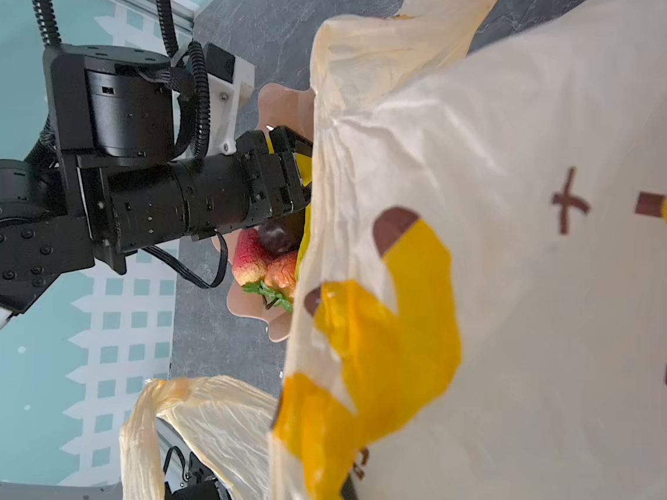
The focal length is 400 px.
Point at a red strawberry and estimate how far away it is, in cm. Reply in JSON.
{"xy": [252, 257], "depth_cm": 40.9}
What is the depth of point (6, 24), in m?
0.63
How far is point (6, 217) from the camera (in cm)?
23.0
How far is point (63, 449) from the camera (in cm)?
70.1
